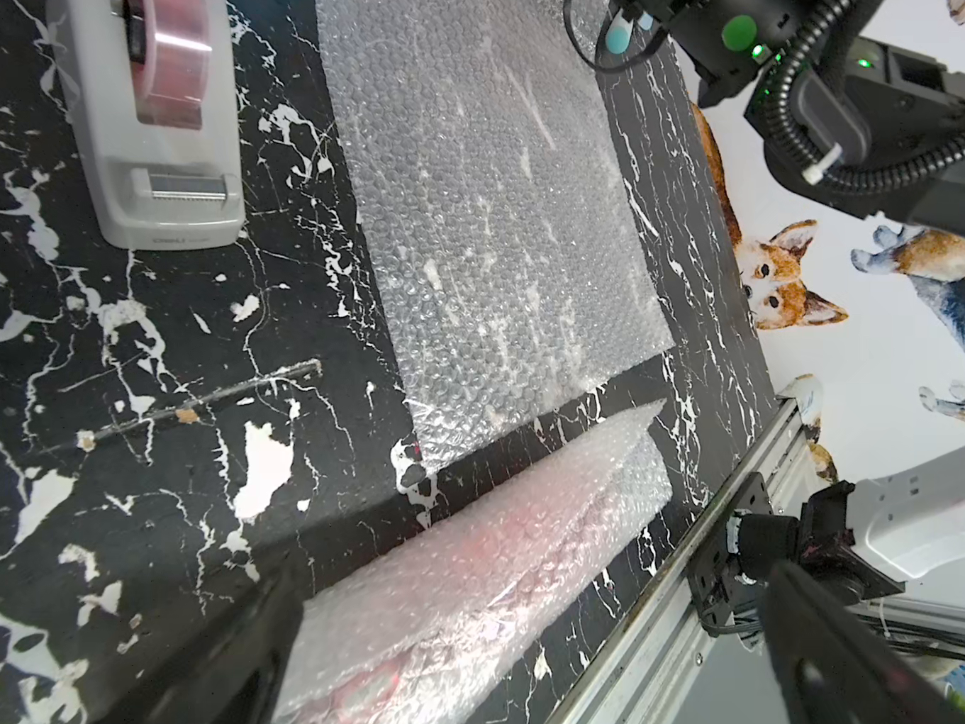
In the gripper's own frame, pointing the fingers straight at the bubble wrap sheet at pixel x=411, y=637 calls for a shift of 2.0 inches to the left and 4.5 inches down.
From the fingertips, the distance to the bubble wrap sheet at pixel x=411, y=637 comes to 5.5 inches.
